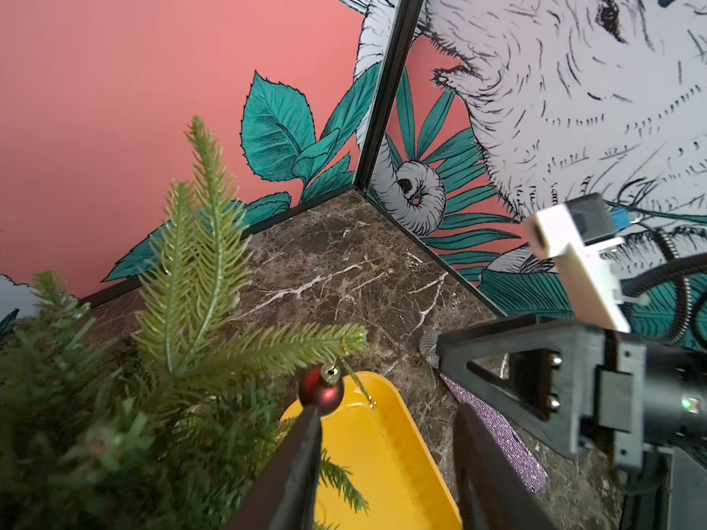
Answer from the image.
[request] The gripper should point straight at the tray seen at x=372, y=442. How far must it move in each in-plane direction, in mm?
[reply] Along its own axes, the gripper should go toward the tray by 18 mm left and 348 mm down.
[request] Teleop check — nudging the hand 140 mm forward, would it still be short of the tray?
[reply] Yes.
